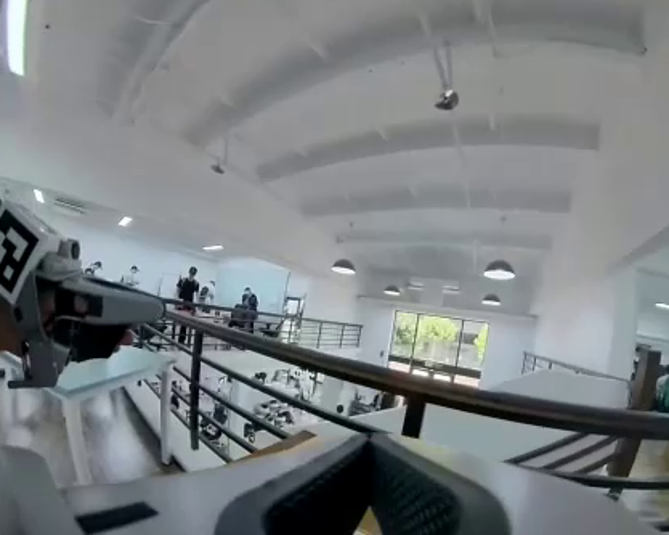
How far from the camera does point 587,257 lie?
2.321 metres

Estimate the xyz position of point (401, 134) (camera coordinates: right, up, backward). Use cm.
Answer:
(87.6, 188.9, -317.2)

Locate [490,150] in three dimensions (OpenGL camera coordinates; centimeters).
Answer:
(204.6, 169.9, -282.5)

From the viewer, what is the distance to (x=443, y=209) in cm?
437.5

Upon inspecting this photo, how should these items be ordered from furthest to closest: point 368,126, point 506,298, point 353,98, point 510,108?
1. point 506,298
2. point 368,126
3. point 353,98
4. point 510,108

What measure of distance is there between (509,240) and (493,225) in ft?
1.813

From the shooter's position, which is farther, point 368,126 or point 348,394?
point 348,394

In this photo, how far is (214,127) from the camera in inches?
133.19

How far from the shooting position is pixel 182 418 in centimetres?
141.5

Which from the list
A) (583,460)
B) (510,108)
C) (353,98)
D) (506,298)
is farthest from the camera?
(506,298)

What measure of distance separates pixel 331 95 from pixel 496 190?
9.906 feet

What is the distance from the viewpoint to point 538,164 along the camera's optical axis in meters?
2.678

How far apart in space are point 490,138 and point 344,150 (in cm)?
212.5

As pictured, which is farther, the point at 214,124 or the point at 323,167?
the point at 323,167

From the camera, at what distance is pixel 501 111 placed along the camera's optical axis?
224.3 cm

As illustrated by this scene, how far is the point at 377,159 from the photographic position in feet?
12.474

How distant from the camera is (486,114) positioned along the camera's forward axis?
93.79 inches

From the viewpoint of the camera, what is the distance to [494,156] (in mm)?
2899

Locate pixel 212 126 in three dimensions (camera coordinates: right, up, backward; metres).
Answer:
(-1.850, 2.136, -3.387)

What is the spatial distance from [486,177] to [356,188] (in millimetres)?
2425

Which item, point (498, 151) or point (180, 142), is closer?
point (498, 151)

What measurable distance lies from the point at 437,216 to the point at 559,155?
2591 millimetres

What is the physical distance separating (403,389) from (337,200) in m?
5.053
